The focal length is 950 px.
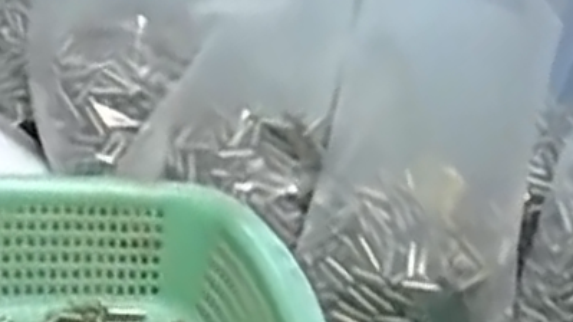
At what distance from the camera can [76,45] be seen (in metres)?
0.666

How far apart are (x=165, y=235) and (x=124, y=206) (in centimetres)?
2.9

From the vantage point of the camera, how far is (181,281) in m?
0.544

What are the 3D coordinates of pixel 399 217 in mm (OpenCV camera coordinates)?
(62, 31, 517)

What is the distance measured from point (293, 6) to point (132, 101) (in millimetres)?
155

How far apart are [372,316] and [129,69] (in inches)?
10.32

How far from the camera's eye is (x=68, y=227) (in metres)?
0.527

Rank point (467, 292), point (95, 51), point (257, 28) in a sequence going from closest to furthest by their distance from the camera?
point (467, 292) < point (257, 28) < point (95, 51)

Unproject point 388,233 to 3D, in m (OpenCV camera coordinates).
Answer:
(0.055, 0.039, 0.504)

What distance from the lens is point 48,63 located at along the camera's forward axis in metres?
0.682

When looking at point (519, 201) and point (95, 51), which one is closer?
point (519, 201)

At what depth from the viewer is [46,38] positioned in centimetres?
68.8

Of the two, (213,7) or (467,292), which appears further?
(213,7)

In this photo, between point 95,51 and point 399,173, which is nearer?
point 399,173

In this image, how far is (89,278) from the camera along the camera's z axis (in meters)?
0.536

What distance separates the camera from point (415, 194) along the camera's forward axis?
21.16 inches

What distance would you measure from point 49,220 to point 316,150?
0.531 ft

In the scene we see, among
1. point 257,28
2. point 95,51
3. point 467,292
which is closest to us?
point 467,292

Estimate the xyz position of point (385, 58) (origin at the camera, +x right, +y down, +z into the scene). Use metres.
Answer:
(0.056, -0.058, 0.531)

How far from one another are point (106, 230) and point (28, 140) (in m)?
0.232

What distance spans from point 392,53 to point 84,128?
235mm

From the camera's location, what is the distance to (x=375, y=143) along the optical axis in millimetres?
562

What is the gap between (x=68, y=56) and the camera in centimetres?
66.1
